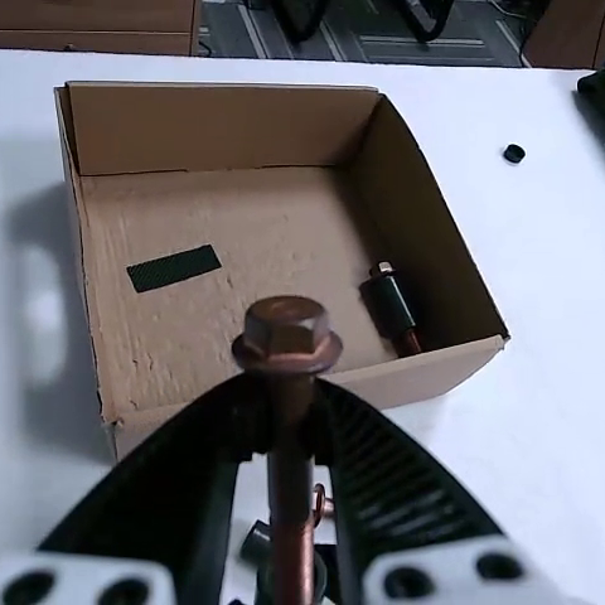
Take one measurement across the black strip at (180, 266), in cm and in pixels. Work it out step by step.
Physical span ≈ 5.1 cm
Endpoints: (132, 280), (217, 256)
Span in the image = √((217 − 132)² + (280 − 256)²) = 88 px
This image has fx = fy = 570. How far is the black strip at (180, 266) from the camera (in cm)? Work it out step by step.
Depth = focal length × physical span / span in the image = 570 × 5.1 / 88 = 33.0 cm
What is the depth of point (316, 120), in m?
0.364
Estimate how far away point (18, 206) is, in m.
0.329
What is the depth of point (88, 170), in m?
0.344
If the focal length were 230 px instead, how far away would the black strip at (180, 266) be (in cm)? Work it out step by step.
Depth = focal length × physical span / span in the image = 230 × 5.1 / 88 = 13.3 cm
